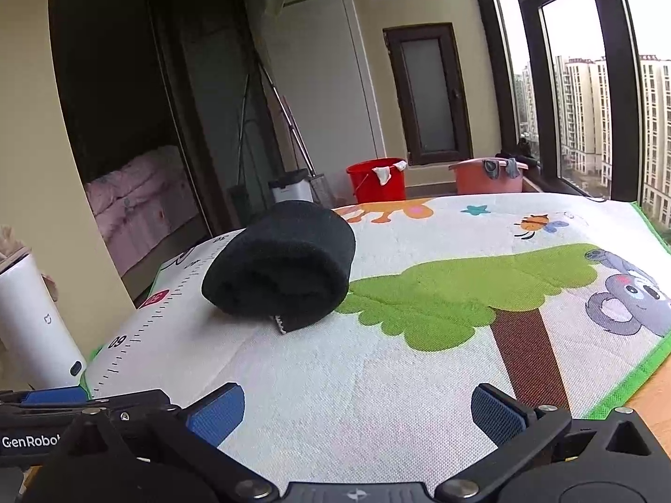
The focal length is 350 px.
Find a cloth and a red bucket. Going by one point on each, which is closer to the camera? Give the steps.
Cloth: pixel (286, 269), depth: about 30.3 cm
Red bucket: pixel (367, 188), depth: about 191.2 cm
Comparison: 30.3 < 191.2
Closer to the camera: cloth
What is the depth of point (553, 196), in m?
0.500
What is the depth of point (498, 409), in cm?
10.7
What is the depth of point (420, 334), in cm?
27.7
